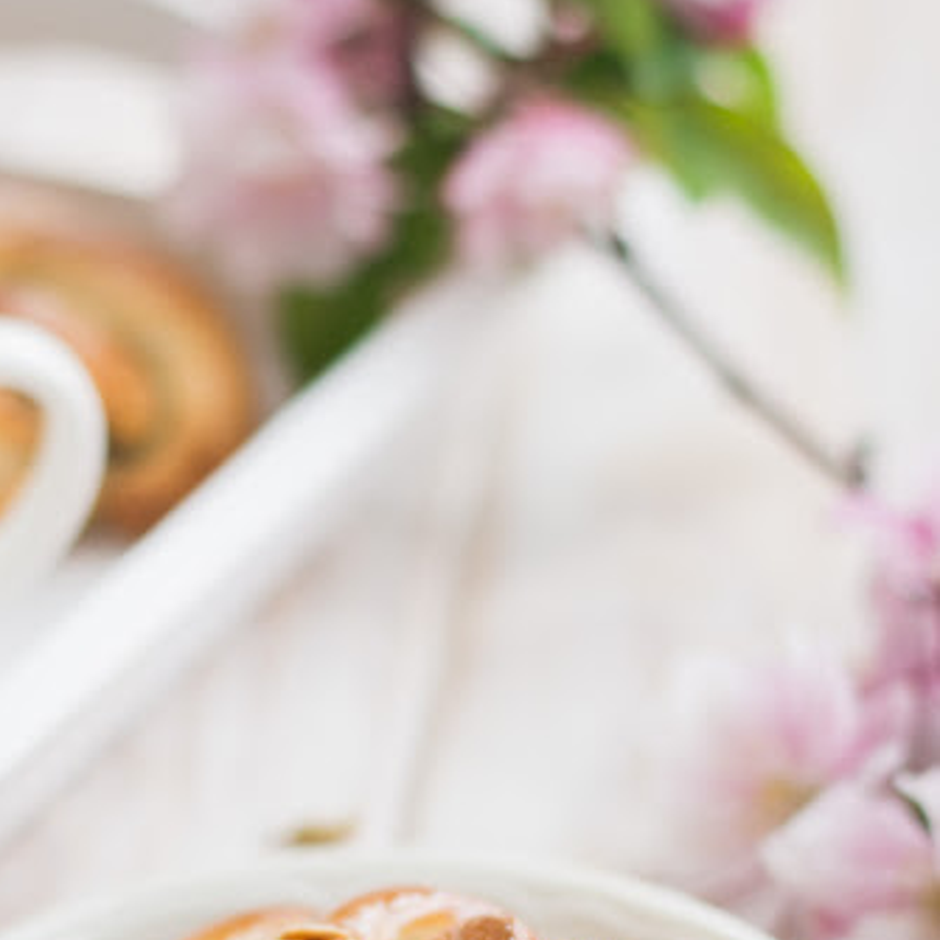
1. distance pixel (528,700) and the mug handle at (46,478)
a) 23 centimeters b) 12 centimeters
b)
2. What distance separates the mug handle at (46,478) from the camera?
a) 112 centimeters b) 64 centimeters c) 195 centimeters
b)
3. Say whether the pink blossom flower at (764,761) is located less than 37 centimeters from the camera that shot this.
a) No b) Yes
a)
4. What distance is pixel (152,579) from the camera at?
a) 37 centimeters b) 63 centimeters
b)
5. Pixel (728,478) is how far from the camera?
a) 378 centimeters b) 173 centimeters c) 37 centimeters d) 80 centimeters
d)
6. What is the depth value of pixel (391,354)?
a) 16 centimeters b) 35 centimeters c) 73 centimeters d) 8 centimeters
c)
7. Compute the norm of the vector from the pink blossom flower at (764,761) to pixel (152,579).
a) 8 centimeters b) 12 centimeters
b)
